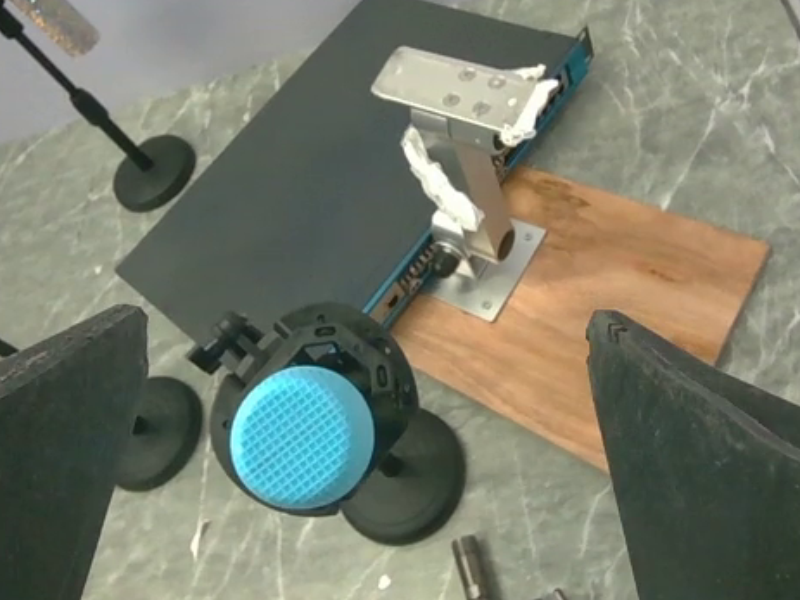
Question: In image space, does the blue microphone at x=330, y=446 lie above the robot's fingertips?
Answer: no

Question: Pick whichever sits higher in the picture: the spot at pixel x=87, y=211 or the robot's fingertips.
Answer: the spot at pixel x=87, y=211

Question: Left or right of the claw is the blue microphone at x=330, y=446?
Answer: left

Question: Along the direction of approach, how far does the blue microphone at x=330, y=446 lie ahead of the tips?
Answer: roughly 9 mm

